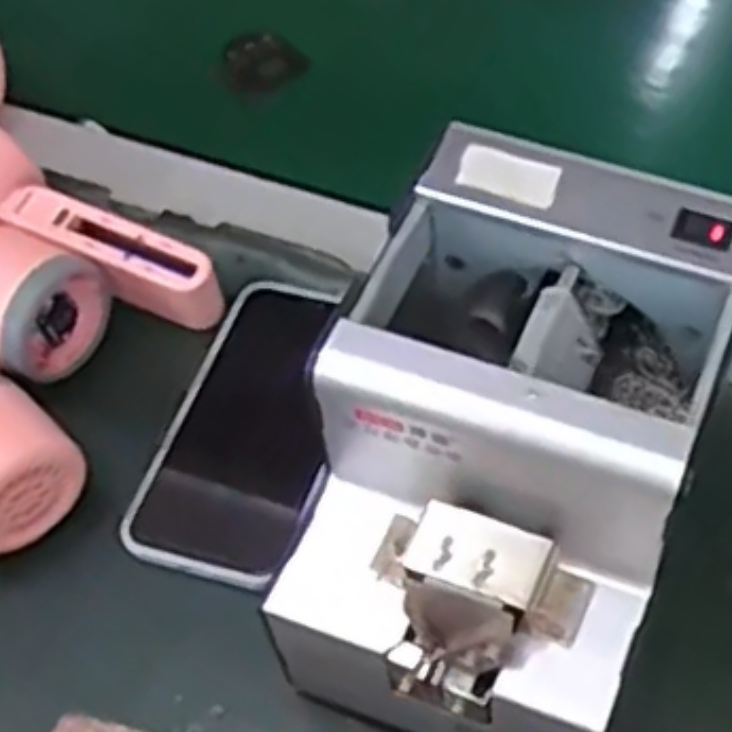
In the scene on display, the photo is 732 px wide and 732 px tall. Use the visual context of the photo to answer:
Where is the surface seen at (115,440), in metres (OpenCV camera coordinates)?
(-0.110, 0.033, 0.545)

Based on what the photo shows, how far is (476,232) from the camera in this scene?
1.438 ft

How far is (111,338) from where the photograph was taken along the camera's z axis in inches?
23.02

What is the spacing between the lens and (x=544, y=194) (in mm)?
418

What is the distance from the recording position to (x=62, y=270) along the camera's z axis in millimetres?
548

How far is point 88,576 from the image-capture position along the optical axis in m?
0.54

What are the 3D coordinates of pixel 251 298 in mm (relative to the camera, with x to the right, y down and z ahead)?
(-53, -32, 578)

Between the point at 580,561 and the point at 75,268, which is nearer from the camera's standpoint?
the point at 580,561

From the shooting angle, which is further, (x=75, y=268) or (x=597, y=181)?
(x=75, y=268)

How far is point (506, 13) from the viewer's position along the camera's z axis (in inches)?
35.61

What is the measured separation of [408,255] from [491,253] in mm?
35

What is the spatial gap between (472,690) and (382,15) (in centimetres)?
62.8

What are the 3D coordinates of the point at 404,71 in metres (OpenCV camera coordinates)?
(0.030, -0.228, 0.932)

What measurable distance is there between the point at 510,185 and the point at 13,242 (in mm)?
252

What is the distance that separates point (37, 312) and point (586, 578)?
10.78 inches

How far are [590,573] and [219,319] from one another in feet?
0.82

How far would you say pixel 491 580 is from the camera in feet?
1.27

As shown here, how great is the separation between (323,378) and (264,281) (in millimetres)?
214

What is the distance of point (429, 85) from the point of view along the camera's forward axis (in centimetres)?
93.8

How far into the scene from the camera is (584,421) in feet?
1.26
